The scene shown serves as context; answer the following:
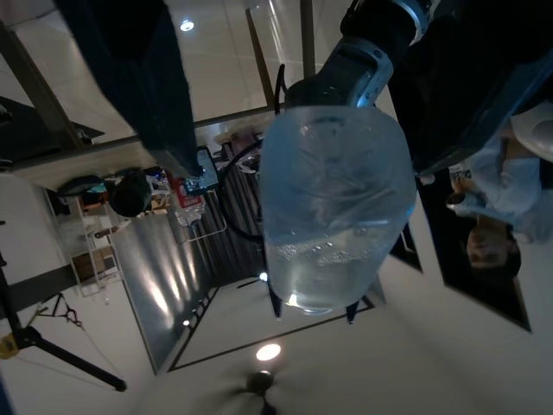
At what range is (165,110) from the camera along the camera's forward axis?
0.075 meters

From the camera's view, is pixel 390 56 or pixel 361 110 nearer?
pixel 361 110

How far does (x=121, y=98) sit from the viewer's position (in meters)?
0.068

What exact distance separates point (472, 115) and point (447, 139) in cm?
1.1

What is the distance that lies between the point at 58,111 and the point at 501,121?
1151 millimetres

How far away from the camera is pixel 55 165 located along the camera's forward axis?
3.128ft

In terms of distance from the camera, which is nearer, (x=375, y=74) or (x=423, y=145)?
(x=423, y=145)

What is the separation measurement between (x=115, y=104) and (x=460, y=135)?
7.8 cm

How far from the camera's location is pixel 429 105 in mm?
91

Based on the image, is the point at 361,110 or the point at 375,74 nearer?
the point at 361,110

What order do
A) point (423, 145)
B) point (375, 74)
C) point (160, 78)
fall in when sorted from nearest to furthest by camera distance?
point (160, 78) < point (423, 145) < point (375, 74)

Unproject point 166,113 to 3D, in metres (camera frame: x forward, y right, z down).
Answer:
(0.075, -0.024, -0.022)

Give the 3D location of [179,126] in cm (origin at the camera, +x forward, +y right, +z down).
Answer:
(8.5, -2.4, -2.1)

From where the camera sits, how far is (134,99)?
0.224 ft

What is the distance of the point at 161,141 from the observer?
0.080m

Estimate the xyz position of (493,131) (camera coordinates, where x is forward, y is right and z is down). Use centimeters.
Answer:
(7.9, 5.1, -1.9)

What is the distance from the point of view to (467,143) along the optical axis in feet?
0.270

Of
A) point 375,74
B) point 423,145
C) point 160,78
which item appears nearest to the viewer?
point 160,78

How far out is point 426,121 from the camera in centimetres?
9.4

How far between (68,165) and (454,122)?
1112mm

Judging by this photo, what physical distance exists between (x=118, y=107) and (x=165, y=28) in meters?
0.018

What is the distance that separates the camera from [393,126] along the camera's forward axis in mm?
114

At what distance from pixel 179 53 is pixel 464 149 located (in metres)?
0.072
